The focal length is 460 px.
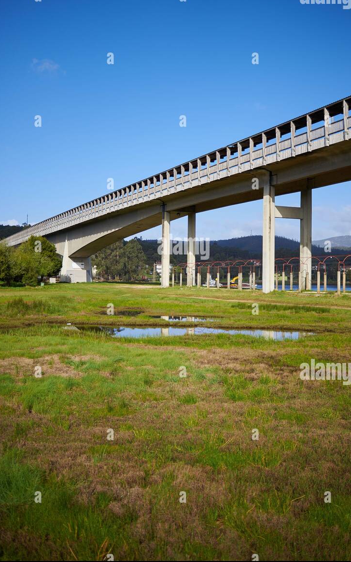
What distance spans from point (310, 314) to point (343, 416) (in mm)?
16918

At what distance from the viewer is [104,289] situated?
5046 cm

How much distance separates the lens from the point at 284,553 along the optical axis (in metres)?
3.47

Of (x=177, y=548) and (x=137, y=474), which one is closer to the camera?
(x=177, y=548)

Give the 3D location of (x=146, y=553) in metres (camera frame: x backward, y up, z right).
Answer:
(-3.48, -2.02, -0.22)

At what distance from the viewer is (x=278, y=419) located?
21.2 feet

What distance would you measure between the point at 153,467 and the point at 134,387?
340 cm

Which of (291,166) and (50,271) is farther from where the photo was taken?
(50,271)

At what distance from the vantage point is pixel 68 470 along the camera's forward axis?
15.7 feet

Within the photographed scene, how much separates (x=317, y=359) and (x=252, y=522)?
7.50 meters

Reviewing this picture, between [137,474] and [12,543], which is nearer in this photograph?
[12,543]

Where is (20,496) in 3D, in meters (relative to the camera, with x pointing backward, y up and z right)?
(-4.27, -1.96, -1.40)

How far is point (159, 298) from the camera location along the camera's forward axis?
36572mm

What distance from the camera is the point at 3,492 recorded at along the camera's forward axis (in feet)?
14.3

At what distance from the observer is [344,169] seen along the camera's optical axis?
114 ft

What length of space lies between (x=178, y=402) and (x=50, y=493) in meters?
3.24

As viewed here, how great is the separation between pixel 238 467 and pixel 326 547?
1.45 metres

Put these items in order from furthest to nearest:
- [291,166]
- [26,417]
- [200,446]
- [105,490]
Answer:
1. [291,166]
2. [26,417]
3. [200,446]
4. [105,490]

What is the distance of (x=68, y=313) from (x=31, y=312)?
1960mm

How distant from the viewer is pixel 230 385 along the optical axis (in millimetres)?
8535

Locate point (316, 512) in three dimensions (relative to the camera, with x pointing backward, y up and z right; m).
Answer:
(-4.00, -1.99, 1.21)

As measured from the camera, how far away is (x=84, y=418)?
6.57m

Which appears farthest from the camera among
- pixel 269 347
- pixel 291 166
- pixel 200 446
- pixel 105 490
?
pixel 291 166
